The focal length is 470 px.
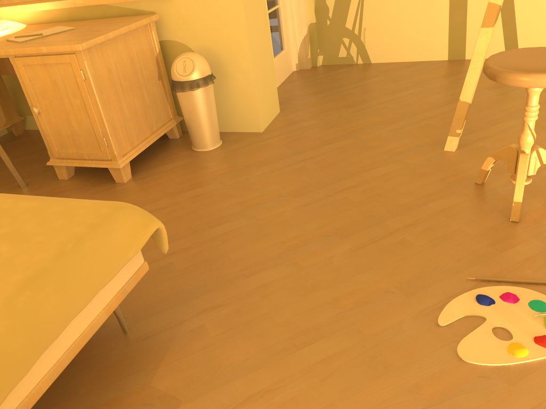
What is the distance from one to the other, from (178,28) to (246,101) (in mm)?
554

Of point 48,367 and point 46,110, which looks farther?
point 46,110

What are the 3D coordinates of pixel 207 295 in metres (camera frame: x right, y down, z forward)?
(-0.23, 0.31, 1.64)

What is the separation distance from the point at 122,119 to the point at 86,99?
0.78 feet

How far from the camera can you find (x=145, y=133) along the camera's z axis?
266cm

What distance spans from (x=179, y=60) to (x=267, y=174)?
0.79 meters

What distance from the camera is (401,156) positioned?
2.33 meters

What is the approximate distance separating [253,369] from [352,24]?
3090mm

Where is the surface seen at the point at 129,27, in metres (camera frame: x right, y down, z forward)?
(-0.73, -0.90, 2.41)

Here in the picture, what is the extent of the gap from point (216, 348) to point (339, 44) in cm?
303

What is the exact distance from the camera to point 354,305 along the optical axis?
1501 millimetres

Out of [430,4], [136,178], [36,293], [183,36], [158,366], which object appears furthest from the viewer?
[430,4]

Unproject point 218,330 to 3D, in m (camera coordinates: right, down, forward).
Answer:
(-0.17, 0.40, 1.48)

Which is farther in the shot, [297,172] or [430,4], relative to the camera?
[430,4]

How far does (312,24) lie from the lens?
3.77m

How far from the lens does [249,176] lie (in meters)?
2.37

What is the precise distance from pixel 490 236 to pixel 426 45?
2339mm

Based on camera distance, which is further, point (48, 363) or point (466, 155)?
point (466, 155)

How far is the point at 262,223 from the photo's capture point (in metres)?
1.98

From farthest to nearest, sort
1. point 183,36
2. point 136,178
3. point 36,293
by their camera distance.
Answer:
1. point 183,36
2. point 136,178
3. point 36,293

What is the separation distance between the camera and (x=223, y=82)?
2.76 metres

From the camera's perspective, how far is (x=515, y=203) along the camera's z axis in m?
1.74

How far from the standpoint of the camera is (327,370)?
1299 mm
